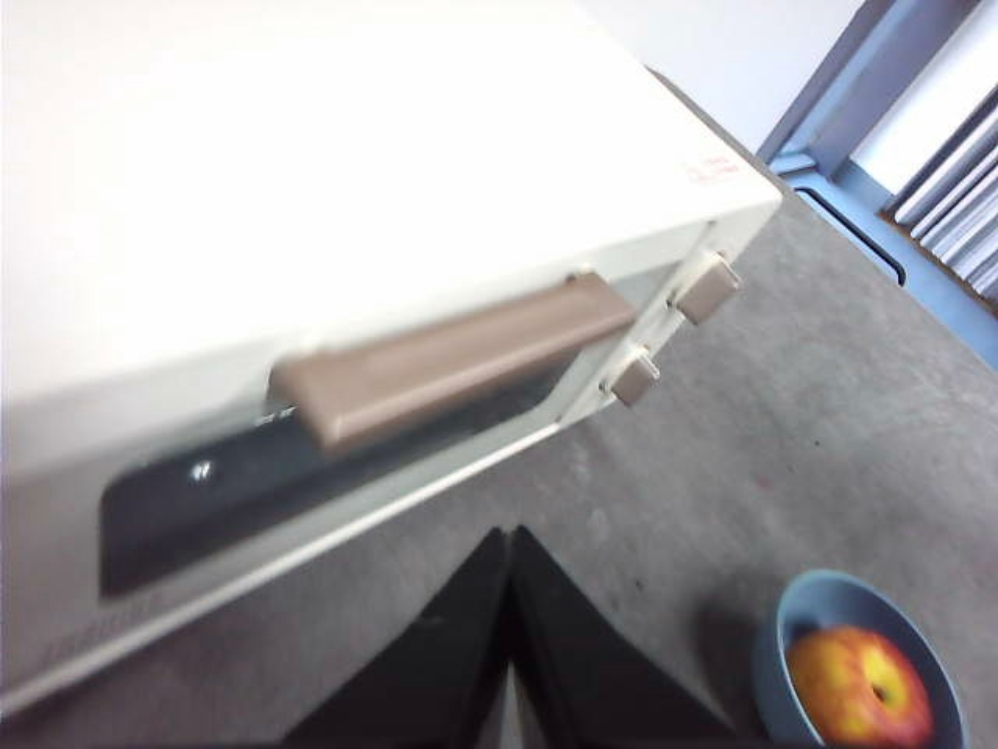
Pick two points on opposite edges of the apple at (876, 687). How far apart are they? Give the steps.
Real size ≈ 7.3 cm
Opposite edges: (794, 687), (923, 687)
Size in the image = 923 − 794 = 129 px
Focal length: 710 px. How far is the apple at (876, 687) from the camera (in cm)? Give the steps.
Distance = focal length × real size ÷ size in the image = 710 × 7.3 ÷ 129 = 40.2 cm
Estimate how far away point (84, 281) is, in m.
0.166
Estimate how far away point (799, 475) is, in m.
0.567
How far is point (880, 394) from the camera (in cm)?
69.6
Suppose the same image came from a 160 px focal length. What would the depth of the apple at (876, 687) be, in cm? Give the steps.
Distance = focal length × real size ÷ size in the image = 160 × 7.3 ÷ 129 = 9.1 cm
